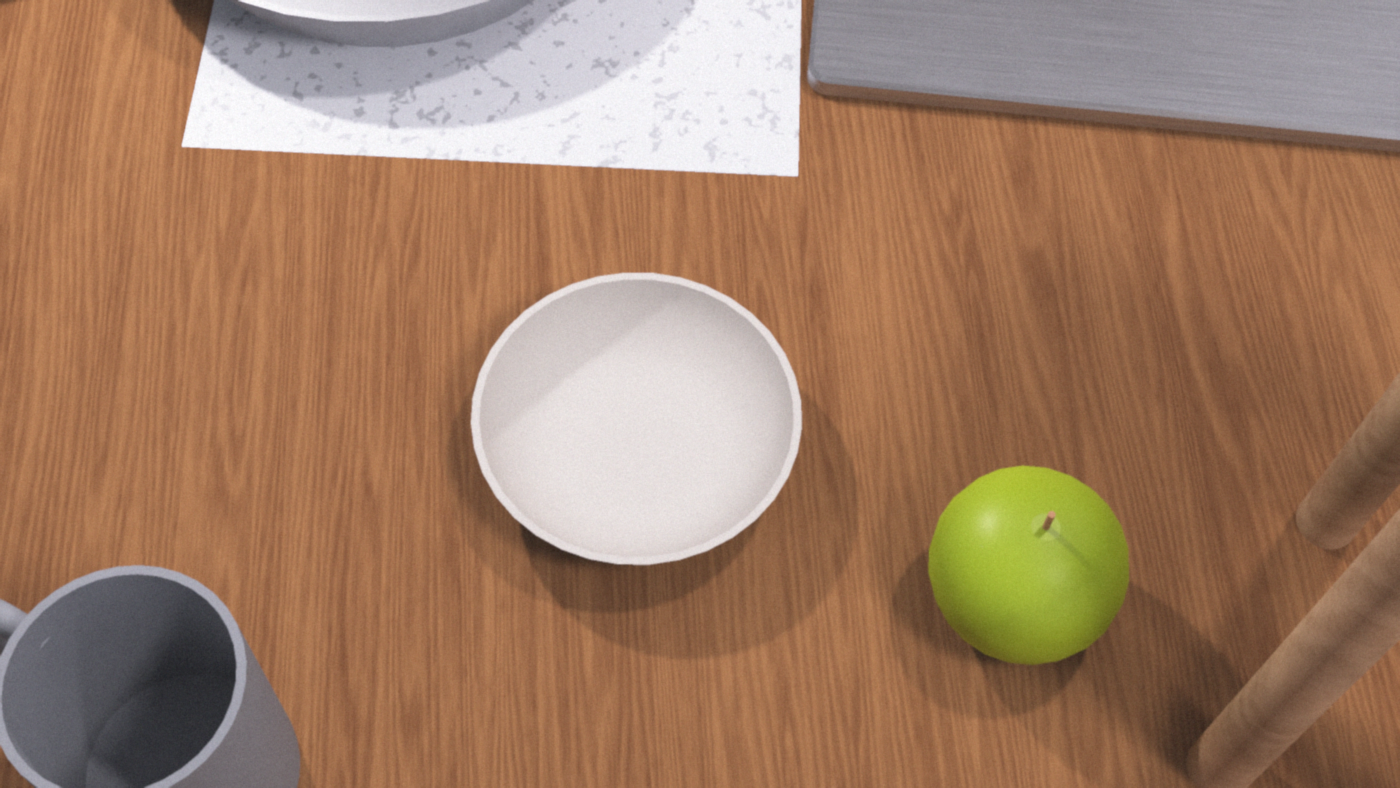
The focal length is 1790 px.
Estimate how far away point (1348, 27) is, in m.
0.781
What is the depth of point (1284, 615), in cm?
66.1
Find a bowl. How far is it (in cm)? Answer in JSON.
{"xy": [636, 418], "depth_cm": 68.9}
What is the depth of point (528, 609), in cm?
65.5
